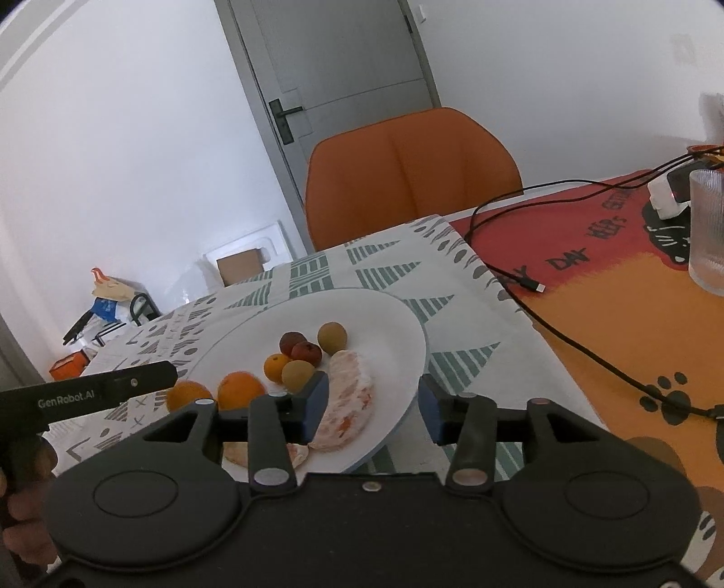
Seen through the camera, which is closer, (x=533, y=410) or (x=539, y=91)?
(x=533, y=410)

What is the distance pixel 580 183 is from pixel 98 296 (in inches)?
85.84

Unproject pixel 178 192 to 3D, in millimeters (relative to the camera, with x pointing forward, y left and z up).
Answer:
(1459, 990, 549)

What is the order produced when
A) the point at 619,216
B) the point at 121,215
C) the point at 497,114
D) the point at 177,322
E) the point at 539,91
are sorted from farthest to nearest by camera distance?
the point at 121,215 → the point at 497,114 → the point at 539,91 → the point at 177,322 → the point at 619,216

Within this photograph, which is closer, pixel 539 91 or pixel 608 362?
pixel 608 362

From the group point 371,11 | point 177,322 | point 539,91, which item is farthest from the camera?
point 371,11

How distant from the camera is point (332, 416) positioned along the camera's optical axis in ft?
0.666

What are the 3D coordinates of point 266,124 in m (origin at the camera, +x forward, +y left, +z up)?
(1.385, 0.499, 0.826)

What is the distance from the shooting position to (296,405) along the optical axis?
0.096m

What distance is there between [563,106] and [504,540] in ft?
3.185

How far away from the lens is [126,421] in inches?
11.18

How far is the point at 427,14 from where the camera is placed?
107.9cm

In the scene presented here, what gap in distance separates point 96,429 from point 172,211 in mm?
1536

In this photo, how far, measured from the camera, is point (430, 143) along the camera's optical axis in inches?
27.42

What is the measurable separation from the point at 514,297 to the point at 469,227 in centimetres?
17.5

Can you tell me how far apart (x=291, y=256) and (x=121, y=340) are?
1225 mm

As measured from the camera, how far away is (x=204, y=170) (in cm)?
143.9

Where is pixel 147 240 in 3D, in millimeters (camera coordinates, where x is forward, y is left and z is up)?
(1536, 1230, 322)

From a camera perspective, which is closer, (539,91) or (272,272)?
(272,272)

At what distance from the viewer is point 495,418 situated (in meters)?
0.079

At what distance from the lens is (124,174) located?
4.408ft

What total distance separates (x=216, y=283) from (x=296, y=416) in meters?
1.697

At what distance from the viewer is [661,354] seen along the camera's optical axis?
177 millimetres
